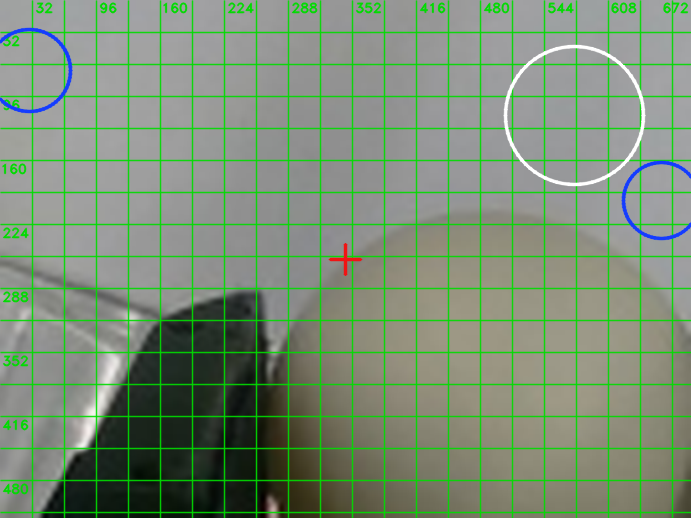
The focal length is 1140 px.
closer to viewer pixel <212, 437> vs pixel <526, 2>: pixel <212, 437>
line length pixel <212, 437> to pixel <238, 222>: 10.1 in
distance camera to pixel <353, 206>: 12.8 in
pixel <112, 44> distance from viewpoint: 14.2 in
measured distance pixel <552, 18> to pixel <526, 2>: 0.4 in
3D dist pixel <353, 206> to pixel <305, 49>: 2.0 in
